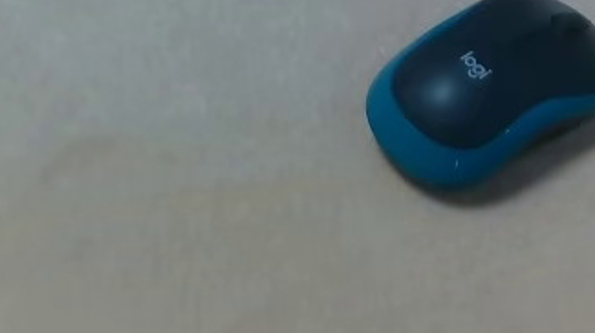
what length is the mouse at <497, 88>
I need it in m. The span of the mouse at <497, 88> along its longest direction is 0.088 m.
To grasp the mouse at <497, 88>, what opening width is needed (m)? From the image, the width of the mouse at <497, 88> is estimated at 0.054 m.
